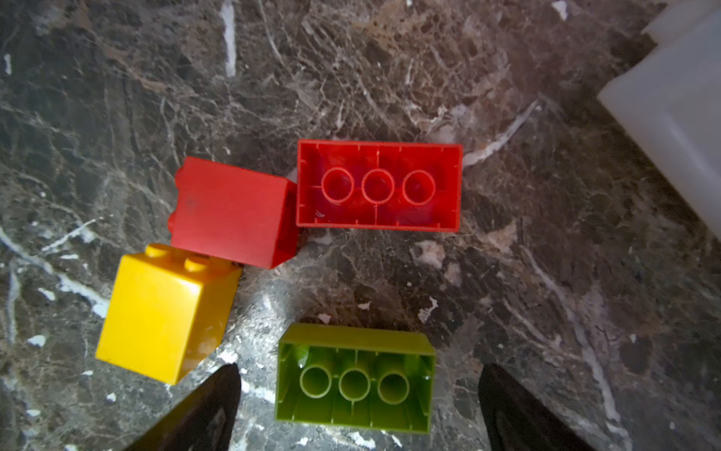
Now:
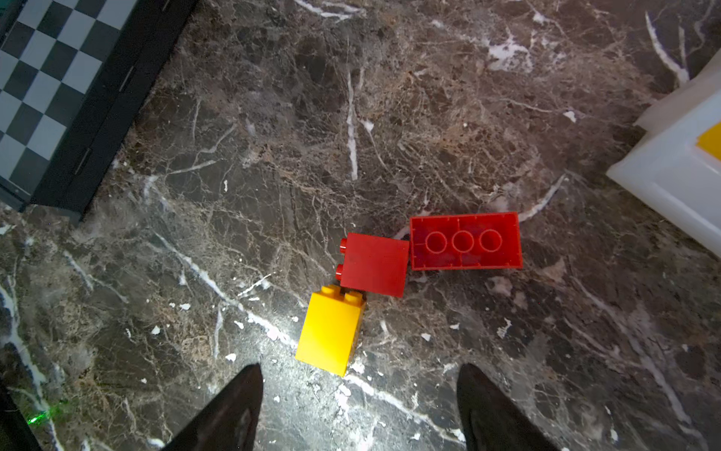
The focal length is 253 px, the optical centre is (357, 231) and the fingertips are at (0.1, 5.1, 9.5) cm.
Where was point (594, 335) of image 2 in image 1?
[535, 321]
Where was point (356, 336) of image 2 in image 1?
[196, 325]
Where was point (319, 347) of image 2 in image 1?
[133, 342]
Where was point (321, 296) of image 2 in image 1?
[140, 263]
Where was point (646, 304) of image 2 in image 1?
[602, 285]
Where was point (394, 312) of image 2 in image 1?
[283, 284]
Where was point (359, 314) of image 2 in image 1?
[208, 290]
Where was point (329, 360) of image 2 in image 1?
[150, 360]
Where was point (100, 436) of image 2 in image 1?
out of view
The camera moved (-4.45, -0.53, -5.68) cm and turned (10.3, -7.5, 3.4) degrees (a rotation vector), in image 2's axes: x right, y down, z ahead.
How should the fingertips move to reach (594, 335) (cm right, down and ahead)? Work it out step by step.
Match in image 1: (535, 321)
Lens distortion: small
With the camera's turn undone = (535, 321) rotated by (-10.3, 7.5, -3.4) degrees = (618, 377)
Shift in y = 377 − 335 = 42 px
Pixels from centre = 377 − 231 = 146 px
Depth = (focal length × move down − pixels from centre × move ahead) ÷ shift = (253 × (-0.53) − 146 × (-5.68)) ÷ 42 = (-134.09 − (-829.28)) ÷ 42 = 695.19 ÷ 42 = 16.6 cm
Right of the camera ≈ 15.6 cm
Down from the camera ≈ 6.3 cm
From the fingertips = (right, down, depth) − fingertips = (15.6, 6.3, 16.6) − (0.1, 5.1, 9.5) = (15.5, 1.2, 7.1) cm
Between the fingers? no
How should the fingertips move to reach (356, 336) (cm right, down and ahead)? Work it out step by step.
Match in image 1: (196, 325)
Lens distortion: small
With the camera's turn undone = (196, 325) rotated by (-10.3, 7.5, -3.4) degrees = (235, 381)
Shift in x = 235 − 356 = -121 px
Pixels from centre = 235 − 357 = -122 px
Depth = (focal length × move right − pixels from centre × move ahead) ÷ shift = (253 × (-4.45) − (-122) × (-5.68)) ÷ (-121) = (-1125.85 − 692.96) ÷ (-121) = -1818.81 ÷ (-121) = 15.0 cm
Right of the camera ≈ -0.1 cm
Down from the camera ≈ 5.8 cm
From the fingertips = (right, down, depth) − fingertips = (-0.1, 5.8, 15.0) − (0.1, 5.1, 9.5) = (-0.2, 0.7, 5.5) cm
Between the fingers? no
